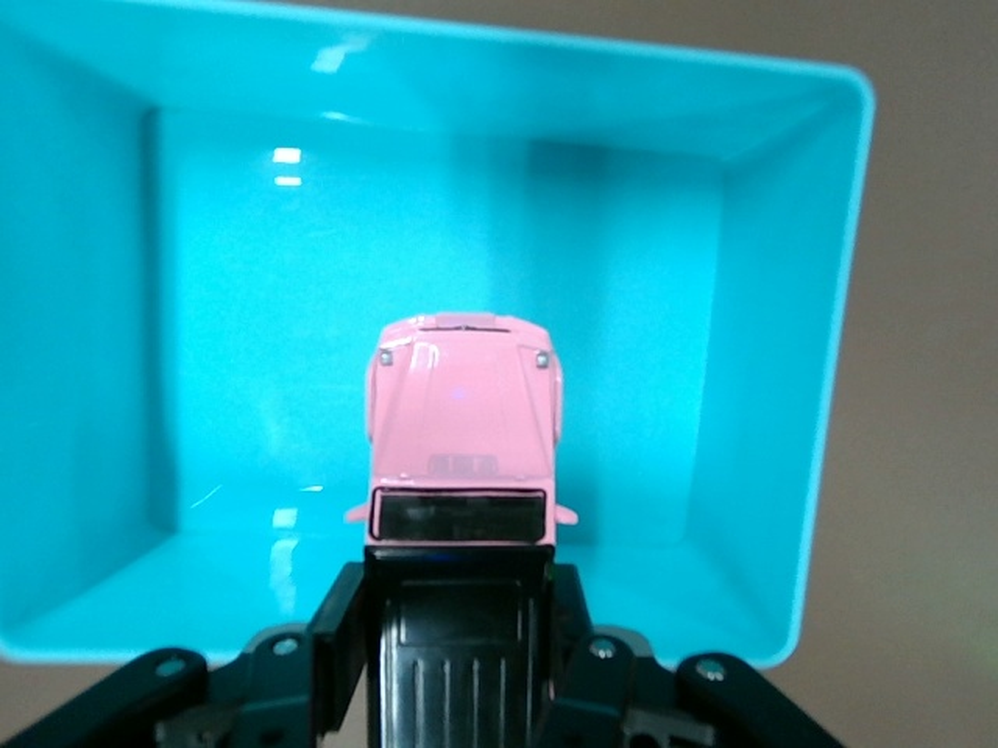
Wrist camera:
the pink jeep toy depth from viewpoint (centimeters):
16.0
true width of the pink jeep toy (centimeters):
5.0
